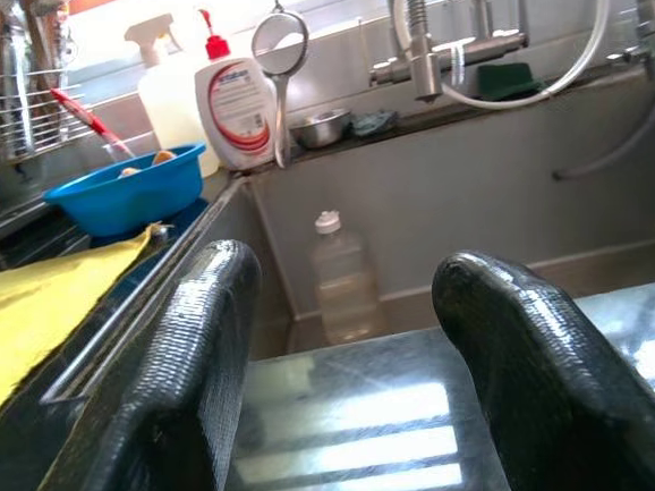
Is the spot at column 479, row 60 more remote from the camera than the spot at column 108, row 230? Yes or no? Yes.
From the camera, how far is the spot at column 306, row 44? 56.4cm.
What's the as-the-crow-flies distance from the spot at column 296, row 94 to the spot at column 306, row 44? 6.8cm.
Tell me how far it is between the spot at column 108, row 230 and the spot at column 479, row 60. 45.8cm.
If I'm looking through this camera, how far away is the spot at column 296, row 94? 60.9cm.
Which is at a greater distance from the camera, the spot at column 653, row 70 or the spot at column 50, row 386? The spot at column 653, row 70.
How far is the spot at column 348, row 431 from where the picture was taken? 13.6cm.
